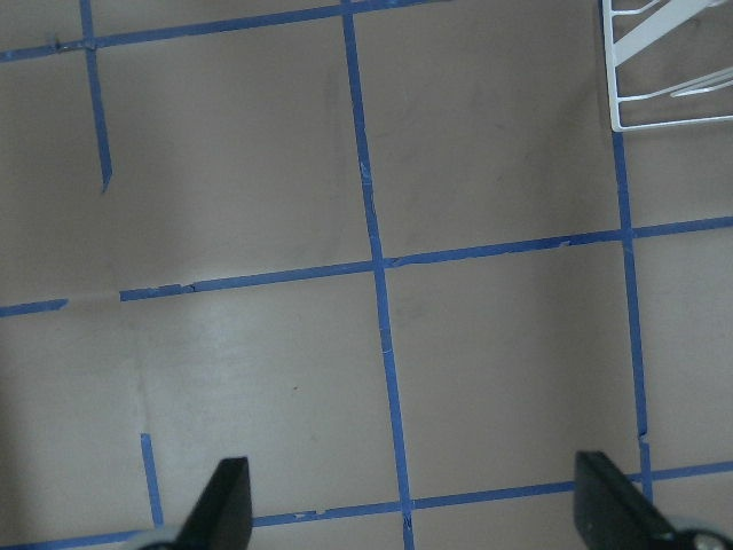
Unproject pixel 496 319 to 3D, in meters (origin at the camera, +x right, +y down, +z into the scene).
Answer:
(0.123, 0.042, 0.512)

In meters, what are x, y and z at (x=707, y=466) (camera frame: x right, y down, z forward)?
(0.333, 0.189, 0.522)

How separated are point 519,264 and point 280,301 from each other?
232 mm

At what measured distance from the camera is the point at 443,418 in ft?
1.706

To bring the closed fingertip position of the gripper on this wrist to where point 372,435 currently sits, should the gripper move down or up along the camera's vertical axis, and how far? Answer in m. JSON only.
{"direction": "down", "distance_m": 0.100}

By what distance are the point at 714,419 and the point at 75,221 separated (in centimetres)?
64.7

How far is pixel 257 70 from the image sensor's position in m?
0.495

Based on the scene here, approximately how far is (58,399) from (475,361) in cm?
40.9

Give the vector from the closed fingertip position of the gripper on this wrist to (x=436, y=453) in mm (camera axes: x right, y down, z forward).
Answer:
(55, 117, 362)

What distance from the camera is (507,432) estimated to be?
0.521 meters

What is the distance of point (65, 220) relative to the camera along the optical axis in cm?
50.8

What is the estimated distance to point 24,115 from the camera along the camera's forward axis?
0.500 meters

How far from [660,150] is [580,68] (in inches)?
4.25

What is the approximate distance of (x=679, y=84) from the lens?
49.3cm

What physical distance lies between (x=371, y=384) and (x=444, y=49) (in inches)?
12.70

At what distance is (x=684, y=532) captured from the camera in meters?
0.105

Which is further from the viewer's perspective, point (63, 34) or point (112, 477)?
point (112, 477)

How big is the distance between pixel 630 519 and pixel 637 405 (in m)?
0.459

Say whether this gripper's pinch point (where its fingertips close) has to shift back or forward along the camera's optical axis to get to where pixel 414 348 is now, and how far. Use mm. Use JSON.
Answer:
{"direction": "forward", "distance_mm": 355}

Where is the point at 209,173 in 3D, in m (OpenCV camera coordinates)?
(-0.151, -0.096, 0.503)

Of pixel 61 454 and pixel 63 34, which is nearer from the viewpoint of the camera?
pixel 63 34

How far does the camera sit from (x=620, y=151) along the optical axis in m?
0.499

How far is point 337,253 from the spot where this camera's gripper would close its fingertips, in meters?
0.359

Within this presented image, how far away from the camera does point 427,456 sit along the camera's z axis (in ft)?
1.716
